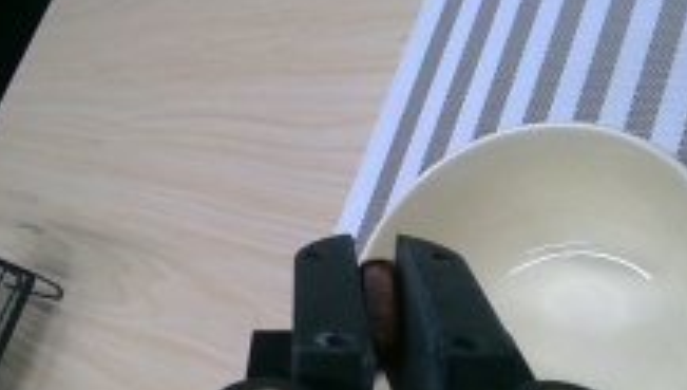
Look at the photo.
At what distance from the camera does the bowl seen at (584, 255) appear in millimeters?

258 mm

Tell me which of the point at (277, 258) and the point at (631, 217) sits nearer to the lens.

The point at (631, 217)

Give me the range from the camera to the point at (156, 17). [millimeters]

571 mm

